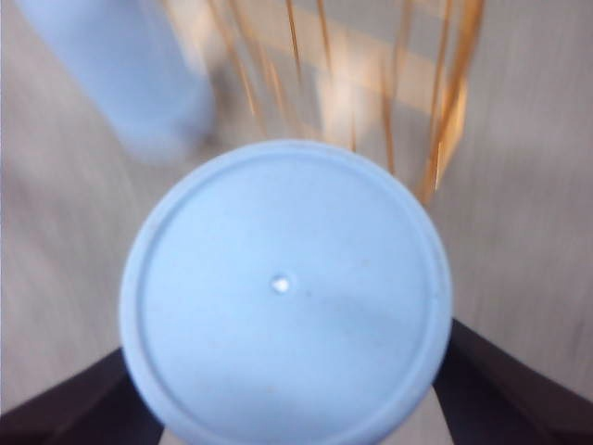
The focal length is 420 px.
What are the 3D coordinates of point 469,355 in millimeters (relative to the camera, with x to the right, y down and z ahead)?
(35, 28, 88)

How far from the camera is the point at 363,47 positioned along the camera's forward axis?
0.356 m

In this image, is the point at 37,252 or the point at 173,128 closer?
the point at 173,128

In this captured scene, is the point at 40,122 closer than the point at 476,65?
No

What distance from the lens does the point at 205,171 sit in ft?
0.282

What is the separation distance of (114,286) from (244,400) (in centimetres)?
29.4

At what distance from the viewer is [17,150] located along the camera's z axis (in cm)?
38.4

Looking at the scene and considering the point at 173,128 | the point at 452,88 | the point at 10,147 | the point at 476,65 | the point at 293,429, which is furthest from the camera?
the point at 10,147

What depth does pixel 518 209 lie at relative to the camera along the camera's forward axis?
0.983ft

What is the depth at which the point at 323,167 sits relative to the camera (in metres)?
0.086

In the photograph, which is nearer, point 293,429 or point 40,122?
point 293,429

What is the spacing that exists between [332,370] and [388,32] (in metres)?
0.345

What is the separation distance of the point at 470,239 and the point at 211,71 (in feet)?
0.849

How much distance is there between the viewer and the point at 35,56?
41.3 centimetres

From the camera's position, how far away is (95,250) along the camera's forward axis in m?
0.342

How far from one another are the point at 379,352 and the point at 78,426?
2.03 inches

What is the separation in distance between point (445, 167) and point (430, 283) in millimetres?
256

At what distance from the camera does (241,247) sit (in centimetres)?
8.1

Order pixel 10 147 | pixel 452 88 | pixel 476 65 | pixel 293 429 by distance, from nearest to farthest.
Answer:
pixel 293 429, pixel 452 88, pixel 476 65, pixel 10 147

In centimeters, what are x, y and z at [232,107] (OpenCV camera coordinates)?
(-6.2, -9.8, 36.1)

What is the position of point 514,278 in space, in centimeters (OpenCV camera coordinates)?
(14.3, 3.9, 28.6)

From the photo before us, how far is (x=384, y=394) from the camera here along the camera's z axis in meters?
0.073

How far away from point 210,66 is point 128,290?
0.337 meters
